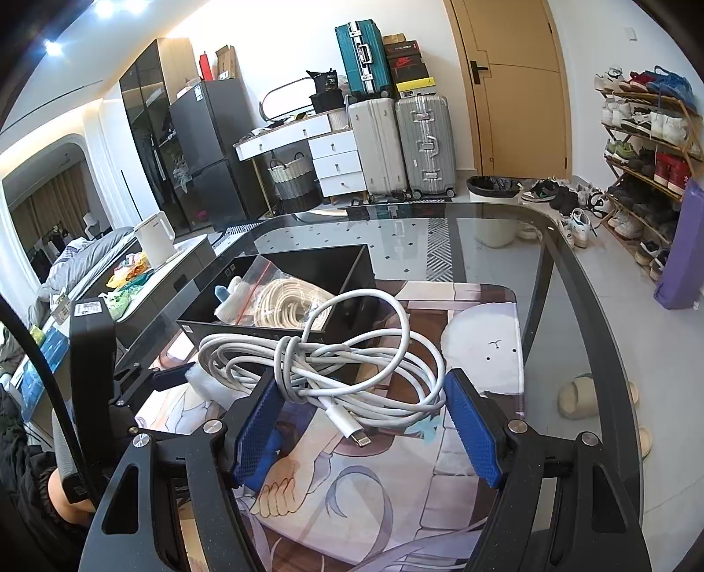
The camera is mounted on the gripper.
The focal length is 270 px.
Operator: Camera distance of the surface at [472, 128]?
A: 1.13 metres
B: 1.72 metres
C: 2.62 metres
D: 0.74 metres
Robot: B
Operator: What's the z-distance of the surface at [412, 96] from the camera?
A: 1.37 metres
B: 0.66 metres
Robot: A
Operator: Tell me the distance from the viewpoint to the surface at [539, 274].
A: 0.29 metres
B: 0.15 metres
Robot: A
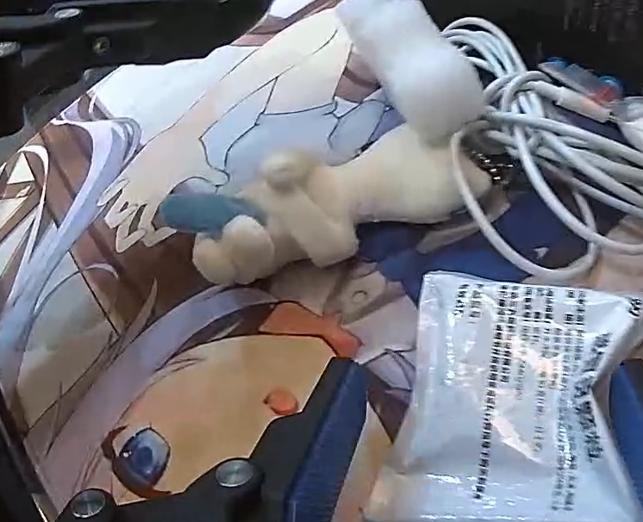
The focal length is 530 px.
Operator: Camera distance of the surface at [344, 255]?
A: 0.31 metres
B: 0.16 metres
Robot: B
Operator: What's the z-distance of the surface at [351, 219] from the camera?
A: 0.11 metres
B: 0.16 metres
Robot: B
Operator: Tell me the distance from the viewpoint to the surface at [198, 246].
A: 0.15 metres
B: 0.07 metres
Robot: A
